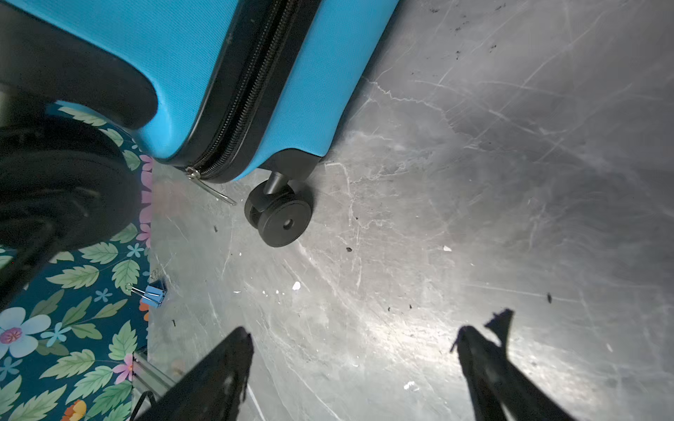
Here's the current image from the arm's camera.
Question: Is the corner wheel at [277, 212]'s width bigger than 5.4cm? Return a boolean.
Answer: True

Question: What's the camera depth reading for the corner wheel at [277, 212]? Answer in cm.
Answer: The depth is 23.0cm.

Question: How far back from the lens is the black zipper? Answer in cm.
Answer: About 15.4cm from the camera.

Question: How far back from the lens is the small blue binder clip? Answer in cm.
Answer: Looks like 47.7cm.

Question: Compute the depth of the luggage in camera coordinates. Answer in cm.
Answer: Depth: 13.2cm.

